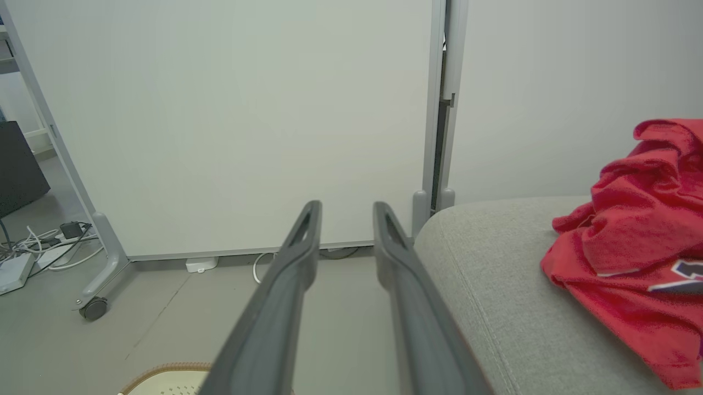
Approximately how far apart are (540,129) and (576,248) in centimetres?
56.8

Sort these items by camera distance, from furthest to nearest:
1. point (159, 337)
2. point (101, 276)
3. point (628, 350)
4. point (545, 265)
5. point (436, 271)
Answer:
point (101, 276) → point (159, 337) → point (436, 271) → point (545, 265) → point (628, 350)

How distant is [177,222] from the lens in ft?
2.601

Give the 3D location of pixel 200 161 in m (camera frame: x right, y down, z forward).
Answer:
(-0.400, -0.092, 0.712)

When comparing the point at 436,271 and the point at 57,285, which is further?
the point at 57,285

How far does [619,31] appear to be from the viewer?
589 millimetres

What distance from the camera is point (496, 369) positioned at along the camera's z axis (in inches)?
9.30

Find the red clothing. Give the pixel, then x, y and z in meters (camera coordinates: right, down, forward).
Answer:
(631,241), at (0.224, 0.037, 0.203)

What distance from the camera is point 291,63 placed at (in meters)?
0.617

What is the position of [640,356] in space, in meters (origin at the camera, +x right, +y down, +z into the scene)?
(0.210, 0.117, 0.179)

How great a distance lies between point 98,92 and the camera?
62.8 cm

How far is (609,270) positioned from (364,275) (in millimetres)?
652

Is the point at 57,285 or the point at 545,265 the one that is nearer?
the point at 545,265

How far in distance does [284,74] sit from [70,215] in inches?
56.74

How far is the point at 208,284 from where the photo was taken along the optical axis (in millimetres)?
824

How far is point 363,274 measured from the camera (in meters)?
0.826

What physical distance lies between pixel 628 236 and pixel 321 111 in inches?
23.58

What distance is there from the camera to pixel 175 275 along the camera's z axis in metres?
0.871
